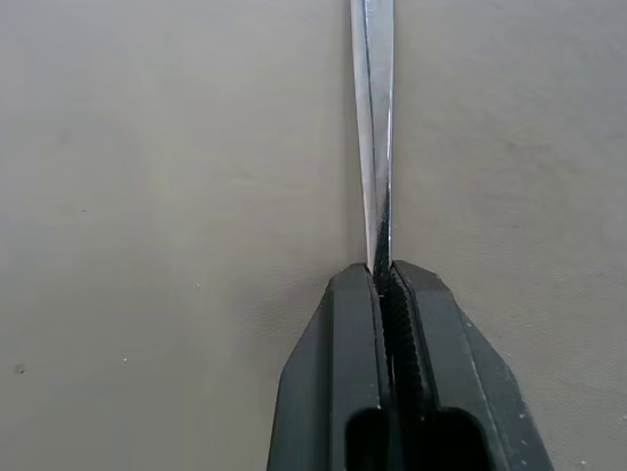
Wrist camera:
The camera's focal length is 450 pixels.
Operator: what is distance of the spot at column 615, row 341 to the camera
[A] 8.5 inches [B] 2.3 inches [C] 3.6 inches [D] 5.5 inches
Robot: [C] 3.6 inches
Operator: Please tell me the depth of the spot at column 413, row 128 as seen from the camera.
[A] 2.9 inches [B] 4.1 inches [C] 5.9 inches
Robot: [B] 4.1 inches
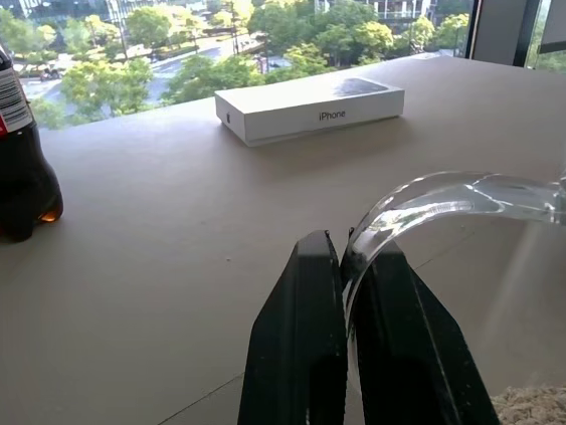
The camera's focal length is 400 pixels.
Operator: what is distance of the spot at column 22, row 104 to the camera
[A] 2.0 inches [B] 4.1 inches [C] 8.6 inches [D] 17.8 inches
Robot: [C] 8.6 inches
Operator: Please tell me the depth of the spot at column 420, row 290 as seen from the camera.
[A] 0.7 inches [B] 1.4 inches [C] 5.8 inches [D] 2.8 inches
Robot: [D] 2.8 inches
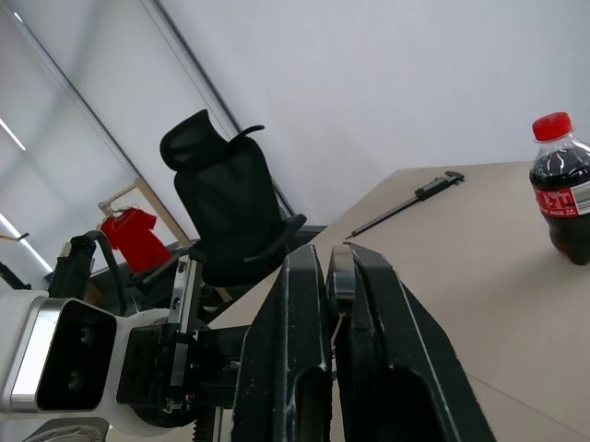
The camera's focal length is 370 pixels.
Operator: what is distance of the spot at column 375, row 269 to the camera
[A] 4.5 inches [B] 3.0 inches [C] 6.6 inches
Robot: [B] 3.0 inches
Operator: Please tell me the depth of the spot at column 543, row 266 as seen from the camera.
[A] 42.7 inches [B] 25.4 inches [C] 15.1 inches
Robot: [C] 15.1 inches
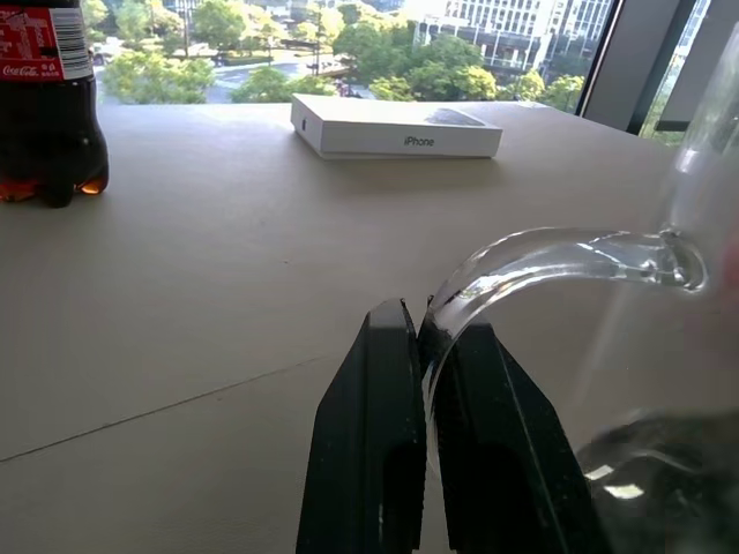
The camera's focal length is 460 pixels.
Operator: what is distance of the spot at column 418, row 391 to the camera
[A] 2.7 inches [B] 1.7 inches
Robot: [A] 2.7 inches
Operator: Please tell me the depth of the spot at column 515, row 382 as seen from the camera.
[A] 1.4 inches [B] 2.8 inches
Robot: [B] 2.8 inches
